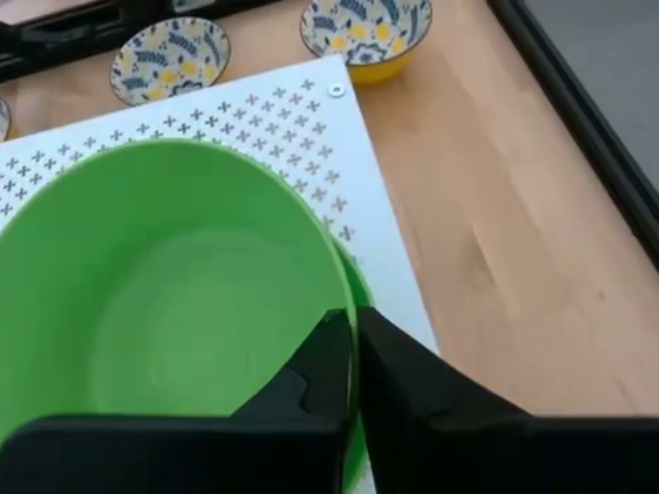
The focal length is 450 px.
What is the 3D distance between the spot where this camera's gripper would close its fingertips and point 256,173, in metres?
0.046

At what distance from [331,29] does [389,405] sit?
0.456 m

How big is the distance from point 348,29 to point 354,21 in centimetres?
1.3

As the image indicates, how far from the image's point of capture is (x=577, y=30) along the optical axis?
173.3cm

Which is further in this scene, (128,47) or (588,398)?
(128,47)

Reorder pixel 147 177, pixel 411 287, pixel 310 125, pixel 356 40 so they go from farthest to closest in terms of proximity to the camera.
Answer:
pixel 356 40 → pixel 310 125 → pixel 411 287 → pixel 147 177

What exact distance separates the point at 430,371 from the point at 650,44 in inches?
82.89

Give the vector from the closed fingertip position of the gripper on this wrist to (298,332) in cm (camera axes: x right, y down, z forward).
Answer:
(-1.4, 0.7, 2.6)

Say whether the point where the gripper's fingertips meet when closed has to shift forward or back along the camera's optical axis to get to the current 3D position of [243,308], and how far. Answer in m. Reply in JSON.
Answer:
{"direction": "forward", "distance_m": 0.032}

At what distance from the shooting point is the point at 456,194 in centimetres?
37.1

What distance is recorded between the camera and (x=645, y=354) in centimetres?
30.5

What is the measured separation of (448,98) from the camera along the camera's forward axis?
41.2cm

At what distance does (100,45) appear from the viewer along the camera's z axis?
496 millimetres

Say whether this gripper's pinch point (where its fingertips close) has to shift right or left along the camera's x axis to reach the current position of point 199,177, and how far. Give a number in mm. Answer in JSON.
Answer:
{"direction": "left", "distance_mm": 44}

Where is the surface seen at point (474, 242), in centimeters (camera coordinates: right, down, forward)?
(11.3, -0.4, 35.3)

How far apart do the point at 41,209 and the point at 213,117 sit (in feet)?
0.406

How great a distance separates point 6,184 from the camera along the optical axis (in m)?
0.244

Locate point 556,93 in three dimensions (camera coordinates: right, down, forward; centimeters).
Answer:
(19.5, -13.2, 39.1)

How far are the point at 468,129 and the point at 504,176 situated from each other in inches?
2.16

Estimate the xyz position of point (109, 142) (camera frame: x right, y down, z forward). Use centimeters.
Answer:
(-12.3, -5.9, 24.1)

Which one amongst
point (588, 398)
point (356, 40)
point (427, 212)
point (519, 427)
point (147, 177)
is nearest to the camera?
point (519, 427)

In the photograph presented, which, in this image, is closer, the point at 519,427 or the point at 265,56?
the point at 519,427

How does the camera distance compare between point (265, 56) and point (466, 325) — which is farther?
point (265, 56)

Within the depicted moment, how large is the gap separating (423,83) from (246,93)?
0.241m

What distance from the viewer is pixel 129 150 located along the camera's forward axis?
125 mm

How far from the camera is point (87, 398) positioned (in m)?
0.140

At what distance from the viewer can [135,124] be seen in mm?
240
